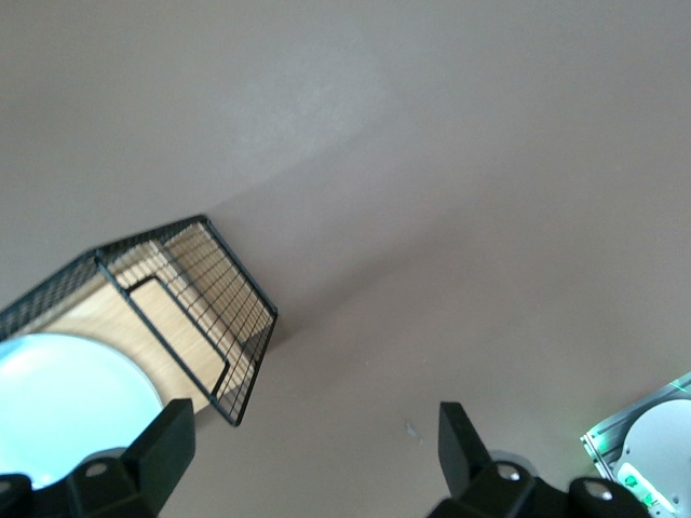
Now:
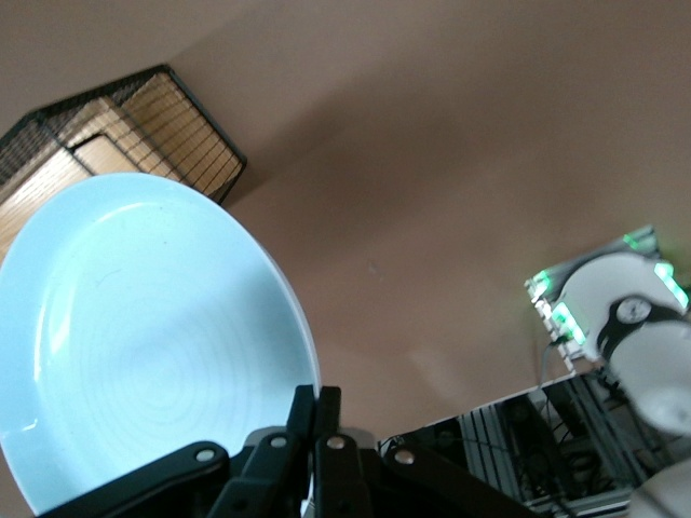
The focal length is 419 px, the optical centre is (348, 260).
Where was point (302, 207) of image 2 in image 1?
[335, 361]
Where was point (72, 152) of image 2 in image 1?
[128, 293]
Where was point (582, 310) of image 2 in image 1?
[659, 472]
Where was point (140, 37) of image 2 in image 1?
[182, 189]
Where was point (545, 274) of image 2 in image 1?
[601, 427]
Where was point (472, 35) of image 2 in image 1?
[506, 187]
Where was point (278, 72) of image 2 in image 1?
[318, 222]
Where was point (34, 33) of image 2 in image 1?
[71, 188]
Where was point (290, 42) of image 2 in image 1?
[334, 194]
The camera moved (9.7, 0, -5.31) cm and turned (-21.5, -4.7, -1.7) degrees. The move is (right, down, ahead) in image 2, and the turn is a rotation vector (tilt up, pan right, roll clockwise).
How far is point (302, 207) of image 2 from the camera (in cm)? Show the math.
In image 1: (335, 361)
Lens distortion: small
With the camera's turn undone = (335, 361) rotated by (21.5, 4.7, 1.7) degrees = (369, 202)
Disparity in x = 369 - 302 = 67 px
Pixels from centre = 369 - 348 = 21 px
Depth = (focal length · move right - pixels from centre · move ahead) / disparity = (419 · 9.7 - 21 · (-5.31)) / 67 = (4064.3 - (-111.51)) / 67 = 4175.81 / 67 = 62.3 cm
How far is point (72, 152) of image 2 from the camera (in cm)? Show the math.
In image 1: (128, 293)
Lens distortion: small
With the camera's turn undone = (128, 293) rotated by (21.5, 4.7, 1.7) degrees = (163, 127)
Disparity in x = 163 - 72 = 91 px
Pixels from centre = 163 - 348 = -185 px
Depth = (focal length · move right - pixels from centre · move ahead) / disparity = (419 · 9.7 - (-185) · (-5.31)) / 91 = (4064.3 - 982.35) / 91 = 3081.95 / 91 = 33.9 cm
